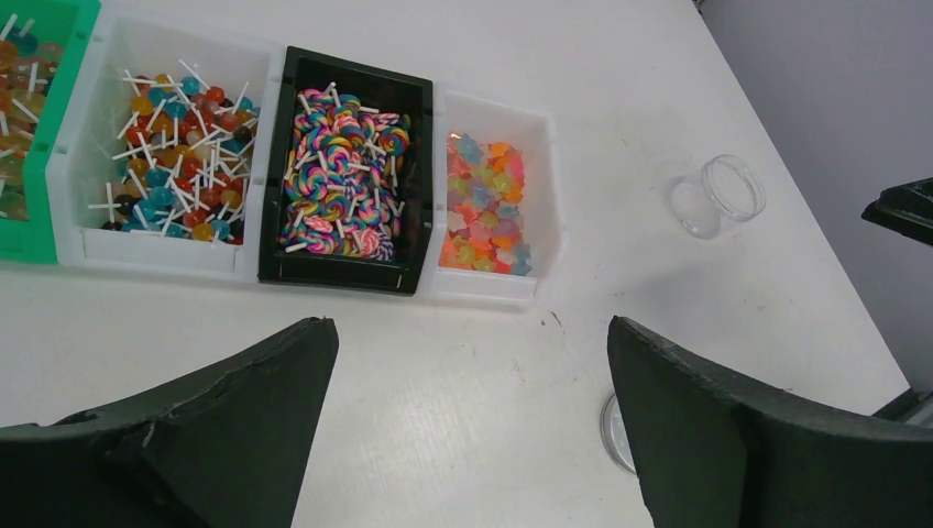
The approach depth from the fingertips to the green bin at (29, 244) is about 12.1 cm.
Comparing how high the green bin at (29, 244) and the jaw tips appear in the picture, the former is higher.
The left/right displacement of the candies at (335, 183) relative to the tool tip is 11.6 cm left.
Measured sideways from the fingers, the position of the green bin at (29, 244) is 28.1 cm left.
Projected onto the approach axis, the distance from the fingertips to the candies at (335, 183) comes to 23.2 cm.
